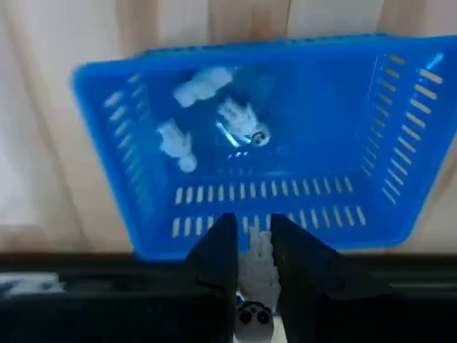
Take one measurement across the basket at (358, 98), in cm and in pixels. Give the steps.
Actual size ≈ 15.1 cm
Edge pixels: (100, 157), (453, 136)
Size in the image = √((453 − 100)² + (157 − 136)²) = 354 px
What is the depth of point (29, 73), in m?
0.17
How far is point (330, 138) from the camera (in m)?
0.19
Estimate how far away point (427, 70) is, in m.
0.13
